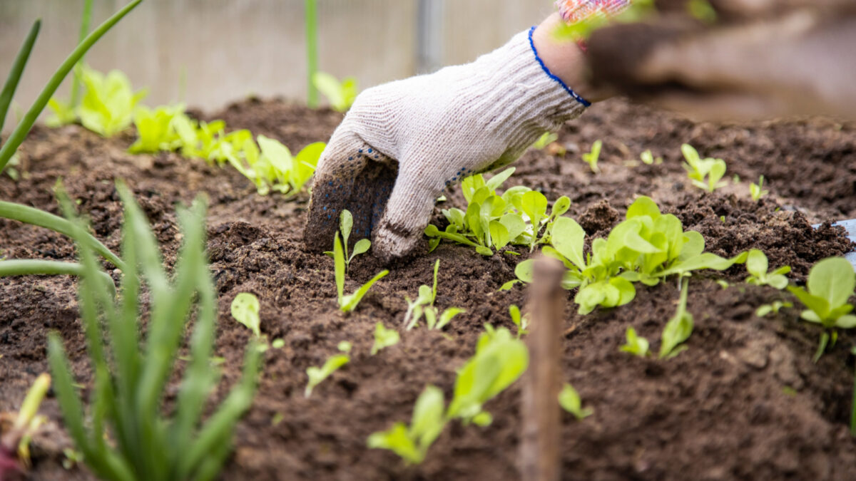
Question: From the camera's point of view, is the white knit glove more than 200 cm away? Reply YES or NO.
Answer: NO

Question: From the camera's point of view, is the lettuce seedling located at [466, 398] more than 70 cm away? Reply YES or NO.
Answer: NO

Question: From the camera's point of view, is the young green seedling located at [150, 360] more than 93 cm away? Reply YES or NO.
Answer: NO

Question: From the camera's point of view, is the spot at pixel [670, 343] more than 80 cm away? Reply YES or NO.
Answer: NO

Question: From the camera's point of view, is the glove cuff more than 38 cm away? Reply YES or NO.
Answer: YES

Question: From the camera's point of view, is the green leaf located at [488, 373] more than 60 cm away? Reply YES or NO.
Answer: NO

Question: Tell me how far into the scene the spot at pixel [496, 242] sits, measured from the camera.
Answer: 68.3 cm

